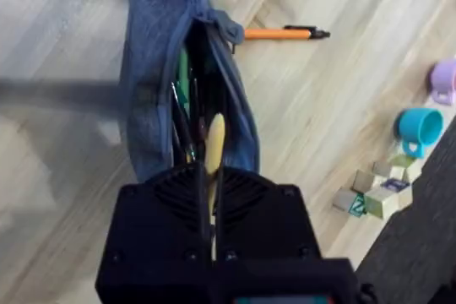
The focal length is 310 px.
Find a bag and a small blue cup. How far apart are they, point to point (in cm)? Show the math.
Bag: pixel (171, 24), depth ≈ 23.4 cm
Small blue cup: pixel (420, 119), depth ≈ 43.8 cm
Gap across the image ≈ 33.4 cm
Depth gap = 43.8 - 23.4 = 20.4 cm
Straight-line distance = √(gap across the image² + depth gap²) = √(33.4² + 20.4²) = 39.1 cm
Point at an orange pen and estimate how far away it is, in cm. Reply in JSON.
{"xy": [293, 32], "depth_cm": 35.5}
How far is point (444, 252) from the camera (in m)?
2.380
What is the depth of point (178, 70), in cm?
28.5
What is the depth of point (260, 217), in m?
0.136
